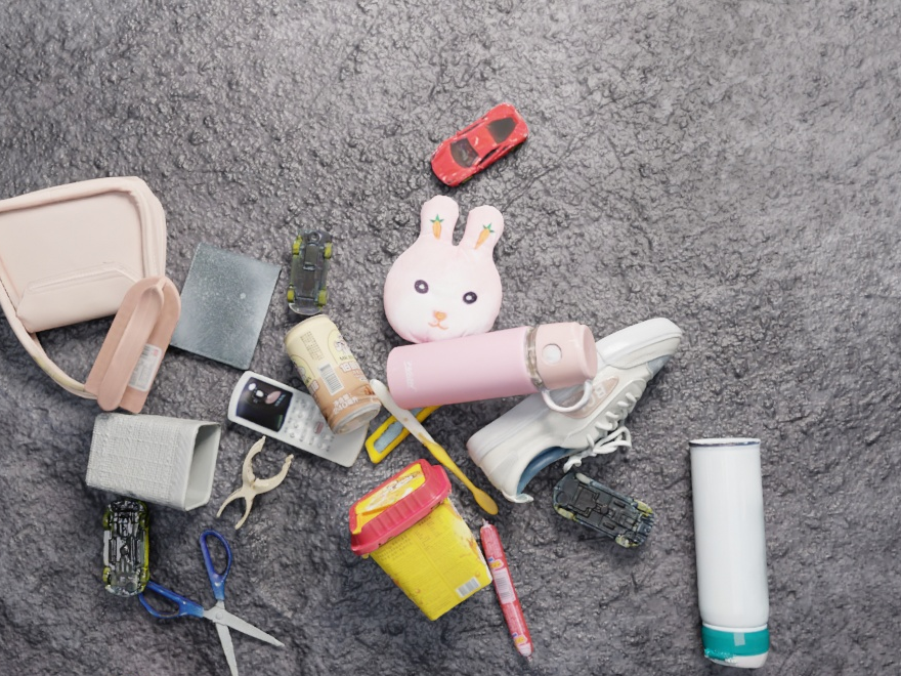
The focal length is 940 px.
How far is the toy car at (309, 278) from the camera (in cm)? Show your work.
Edge pixels: (313, 230), (305, 316)
Actual size parallel to the image plane ≈ 9.2 cm
Size in pixels = √((313 − 305)² + (316 − 230)²) = 86 px
Distance from the camera = focal length × actual size ÷ size in pixels = 940 × 9.2 ÷ 86 = 100.6 cm
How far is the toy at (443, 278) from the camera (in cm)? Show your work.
Edge pixels: (443, 195), (443, 340)
Actual size parallel to the image plane ≈ 15.1 cm
Size in pixels = 340 − 195 = 145 px
Distance from the camera = focal length × actual size ÷ size in pixels = 940 × 15.1 ÷ 145 = 97.9 cm
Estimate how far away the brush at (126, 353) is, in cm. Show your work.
Edge pixels: (164, 276), (107, 410)
Actual size parallel to the image plane ≈ 14.9 cm
Size in pixels = √((164 − 107)² + (410 − 276)²) = 146 px
Distance from the camera = focal length × actual size ÷ size in pixels = 940 × 14.9 ÷ 146 = 95.9 cm
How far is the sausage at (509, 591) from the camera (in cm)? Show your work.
Edge pixels: (484, 523), (527, 657)
Actual size parallel to the image plane ≈ 14.7 cm
Size in pixels = √((527 − 484)² + (657 − 523)²) = 141 px
Distance from the camera = focal length × actual size ÷ size in pixels = 940 × 14.7 ÷ 141 = 98.0 cm
